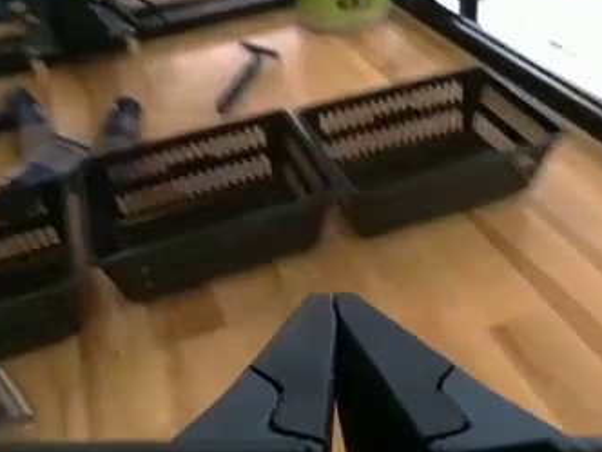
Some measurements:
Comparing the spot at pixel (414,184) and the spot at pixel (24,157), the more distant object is the spot at pixel (24,157).
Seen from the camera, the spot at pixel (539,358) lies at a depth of 313 mm.
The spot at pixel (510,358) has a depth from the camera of 314 mm.
